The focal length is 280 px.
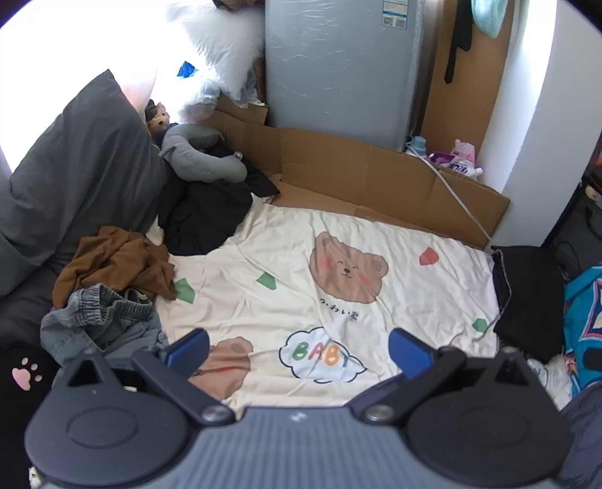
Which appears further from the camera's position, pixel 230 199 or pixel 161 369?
pixel 230 199

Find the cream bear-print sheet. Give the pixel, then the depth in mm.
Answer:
[338, 241], 737 mm

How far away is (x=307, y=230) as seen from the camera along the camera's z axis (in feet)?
2.490

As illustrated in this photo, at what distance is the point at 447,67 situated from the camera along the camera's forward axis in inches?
24.61

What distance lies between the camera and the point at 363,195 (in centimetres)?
83.8

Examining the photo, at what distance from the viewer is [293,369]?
51.4 cm

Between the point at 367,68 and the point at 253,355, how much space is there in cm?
75.2

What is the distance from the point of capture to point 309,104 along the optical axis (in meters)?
0.726

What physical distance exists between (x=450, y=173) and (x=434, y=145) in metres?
0.287

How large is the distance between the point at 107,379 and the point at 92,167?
668 millimetres

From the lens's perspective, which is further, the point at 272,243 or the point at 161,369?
the point at 272,243

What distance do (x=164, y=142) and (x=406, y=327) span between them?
79.9cm

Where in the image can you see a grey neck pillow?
(203,154)

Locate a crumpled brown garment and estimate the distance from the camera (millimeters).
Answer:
(112, 263), 535 millimeters

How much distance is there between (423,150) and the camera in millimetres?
726

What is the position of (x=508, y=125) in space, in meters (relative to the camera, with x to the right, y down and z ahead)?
(0.606, -0.407, 0.562)

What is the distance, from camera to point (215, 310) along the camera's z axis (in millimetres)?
593

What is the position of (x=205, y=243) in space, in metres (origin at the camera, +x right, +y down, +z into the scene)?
(-0.240, -0.059, 0.693)

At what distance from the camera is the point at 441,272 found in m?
0.675

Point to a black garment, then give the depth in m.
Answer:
(206,214), 0.701 m

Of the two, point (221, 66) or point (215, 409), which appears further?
point (221, 66)
